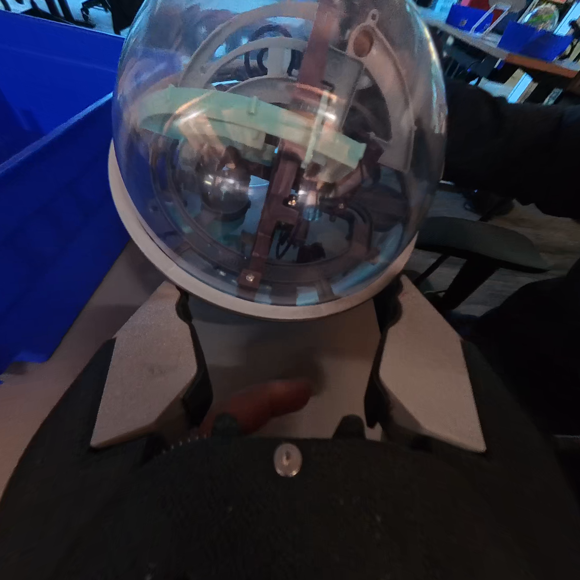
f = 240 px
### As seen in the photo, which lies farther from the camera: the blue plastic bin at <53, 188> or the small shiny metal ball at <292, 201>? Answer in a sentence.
Checking the blue plastic bin at <53, 188> against the small shiny metal ball at <292, 201>, the farther from the camera turns out to be the blue plastic bin.

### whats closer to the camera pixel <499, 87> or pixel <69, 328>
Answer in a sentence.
Between pixel <499, 87> and pixel <69, 328>, the one more in the foreground is pixel <69, 328>.

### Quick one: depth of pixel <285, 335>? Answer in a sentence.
The photo places pixel <285, 335> at a depth of 19.1 centimetres.

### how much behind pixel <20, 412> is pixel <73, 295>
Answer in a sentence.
Along the viewing axis, pixel <73, 295> lies beyond pixel <20, 412> by 2.5 centimetres.

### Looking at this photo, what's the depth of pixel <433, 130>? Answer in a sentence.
Looking through the camera, pixel <433, 130> is about 9.1 centimetres away.

